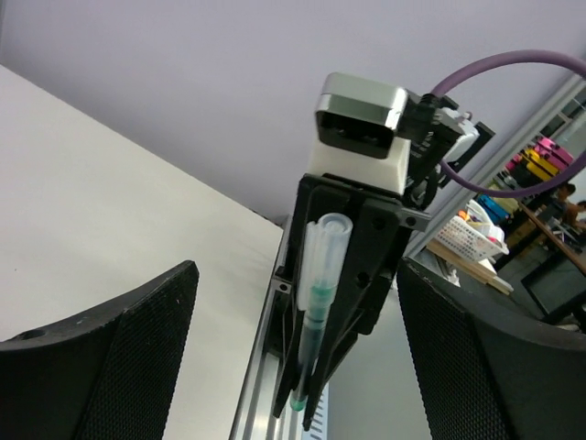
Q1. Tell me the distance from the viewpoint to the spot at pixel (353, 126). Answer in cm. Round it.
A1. 18 cm

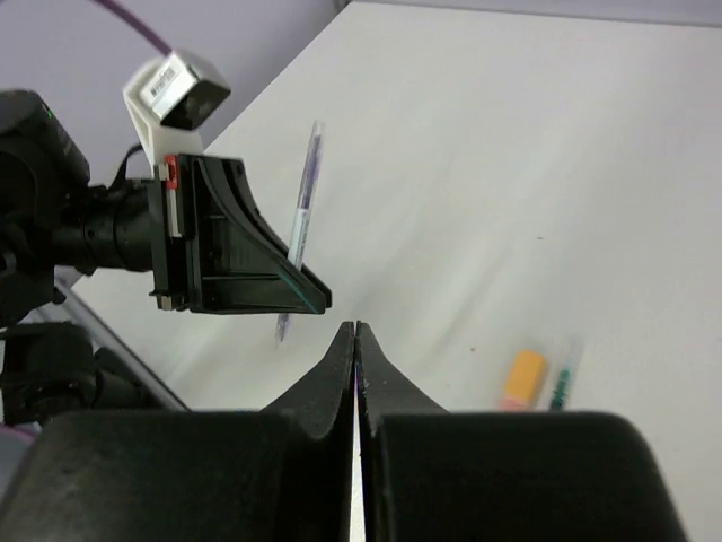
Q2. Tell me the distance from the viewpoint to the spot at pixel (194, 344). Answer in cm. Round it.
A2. 51 cm

